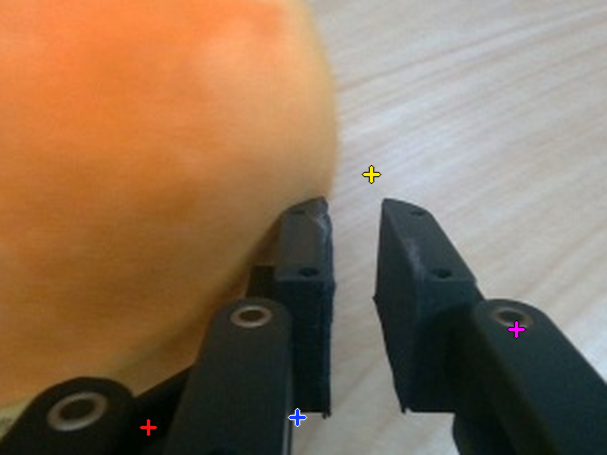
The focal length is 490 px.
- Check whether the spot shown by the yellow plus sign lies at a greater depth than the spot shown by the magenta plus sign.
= Yep.
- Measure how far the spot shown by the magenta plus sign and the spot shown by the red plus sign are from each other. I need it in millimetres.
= 53
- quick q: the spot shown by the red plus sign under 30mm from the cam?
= Nope.
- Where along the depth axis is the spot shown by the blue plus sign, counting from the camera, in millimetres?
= 137
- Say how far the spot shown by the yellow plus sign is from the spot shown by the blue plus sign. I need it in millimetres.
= 85
